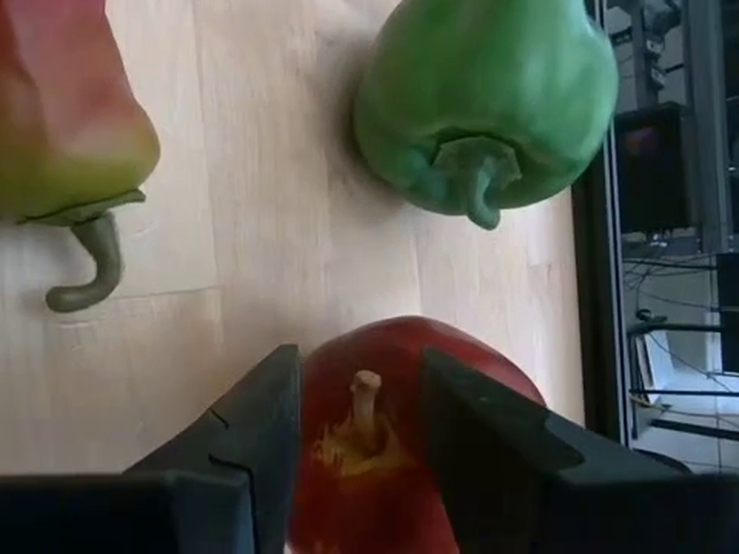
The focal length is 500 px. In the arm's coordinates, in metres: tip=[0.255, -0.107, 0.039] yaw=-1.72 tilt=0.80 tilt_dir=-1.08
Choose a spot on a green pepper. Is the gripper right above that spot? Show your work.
Green pepper: pixel (485, 100)
Spot straight below the gripper: (235, 352)
Error right in the image ~ 0.043 m
Error up in the image ~ 0.069 m
Image right, in the arm's axes = (cos(yaw), sin(yaw)) = (cos(-1.72), sin(-1.72)) = (-0.149, -0.989)
Image up, in the arm's axes = (-sin(yaw), cos(yaw)) = (0.989, -0.149)
Move = error right * image right + error up * image up = 0.043 * (-0.149, -0.989) + 0.069 * (0.989, -0.149) = (0.062, -0.053) m
Goal = tip + move = (0.255, -0.107) + (0.062, -0.053) = (0.317, -0.160) m
Length of the move = sqrt(0.062**2 + (-0.053)**2) = 0.082 m
Lined up (within 0.02 m)? 0.082 >= 0.02, so no
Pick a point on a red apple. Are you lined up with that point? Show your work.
Red apple: pixel (370, 510)
Spot straight below the gripper: (235, 352)
Error right in the image ~ 0.003 m
Error up in the image ~ -0.032 m
Image right, in the arm's axes = (cos(yaw), sin(yaw)) = (cos(-1.72), sin(-1.72)) = (-0.149, -0.989)
Image up, in the arm's axes = (-sin(yaw), cos(yaw)) = (0.989, -0.149)
Move = error right * image right + error up * image up = 0.003 * (-0.149, -0.989) + (-0.032) * (0.989, -0.149) = (-0.032, 0.002) m
Goal = tip + move = (0.255, -0.107) + (-0.032, 0.002) = (0.223, -0.105) m
Length of the move = sqrt((-0.032)**2 + 0.002**2) = 0.032 m
Lined up (within 0.02 m)? 0.032 >= 0.02, so no
